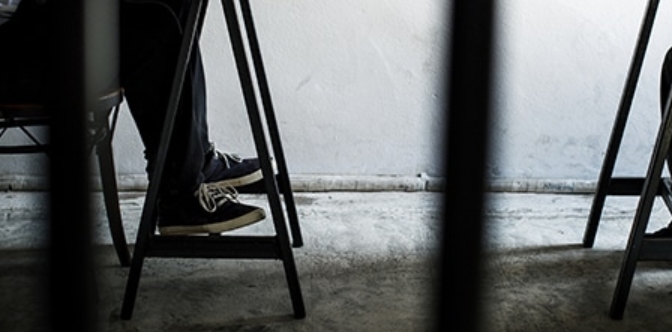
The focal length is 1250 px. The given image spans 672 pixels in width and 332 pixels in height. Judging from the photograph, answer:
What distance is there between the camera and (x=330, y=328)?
2812 mm

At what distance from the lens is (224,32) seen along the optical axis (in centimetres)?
390

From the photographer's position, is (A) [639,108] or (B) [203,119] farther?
(A) [639,108]

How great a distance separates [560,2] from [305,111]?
87 cm

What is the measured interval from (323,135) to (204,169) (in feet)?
2.67

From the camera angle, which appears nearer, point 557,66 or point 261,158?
point 261,158

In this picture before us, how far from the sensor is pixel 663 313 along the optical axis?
2.87 metres

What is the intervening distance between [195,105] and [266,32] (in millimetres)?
831

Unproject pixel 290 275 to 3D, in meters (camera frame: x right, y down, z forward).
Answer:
(-0.10, 0.24, 2.81)

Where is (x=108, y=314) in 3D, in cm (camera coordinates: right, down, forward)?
(-52, 34, 288)

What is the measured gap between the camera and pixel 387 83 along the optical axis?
3948 millimetres

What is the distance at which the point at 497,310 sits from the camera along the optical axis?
291cm

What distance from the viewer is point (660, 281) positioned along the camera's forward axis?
310cm

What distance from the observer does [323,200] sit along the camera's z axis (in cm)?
389

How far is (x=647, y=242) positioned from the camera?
9.12 feet

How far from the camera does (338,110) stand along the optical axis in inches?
157

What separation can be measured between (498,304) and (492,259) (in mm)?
345

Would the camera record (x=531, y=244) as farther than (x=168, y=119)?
Yes

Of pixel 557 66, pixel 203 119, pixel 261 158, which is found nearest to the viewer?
pixel 261 158

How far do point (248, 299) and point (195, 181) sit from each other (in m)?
0.35

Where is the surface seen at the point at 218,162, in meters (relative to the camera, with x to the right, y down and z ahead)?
(-0.31, -0.01, 3.31)

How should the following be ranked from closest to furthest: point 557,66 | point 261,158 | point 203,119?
1. point 261,158
2. point 203,119
3. point 557,66

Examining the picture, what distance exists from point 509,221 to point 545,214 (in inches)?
5.5
